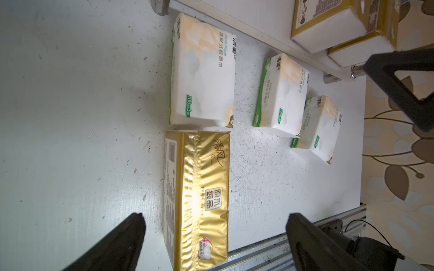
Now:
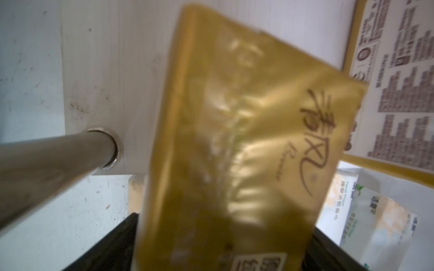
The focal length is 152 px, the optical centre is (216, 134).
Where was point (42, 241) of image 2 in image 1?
[89, 72]
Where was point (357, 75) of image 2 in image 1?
out of view
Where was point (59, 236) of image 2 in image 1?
[103, 71]
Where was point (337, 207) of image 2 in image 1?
[299, 83]
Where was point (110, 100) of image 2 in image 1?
out of view
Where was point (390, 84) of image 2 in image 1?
out of view
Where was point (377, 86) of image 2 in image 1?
out of view
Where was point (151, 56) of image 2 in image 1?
out of view
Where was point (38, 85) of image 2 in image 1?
out of view
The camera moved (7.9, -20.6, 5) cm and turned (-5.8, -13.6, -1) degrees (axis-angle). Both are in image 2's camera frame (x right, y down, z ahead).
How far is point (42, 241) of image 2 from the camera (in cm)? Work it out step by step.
In image 1: (89, 72)
Lens distortion: small, but non-square pixels can throw off triangulation
Depth ~ 16.5 cm
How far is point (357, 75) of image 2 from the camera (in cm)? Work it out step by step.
In image 1: out of view, so can't triangulate
Depth ~ 13.9 cm
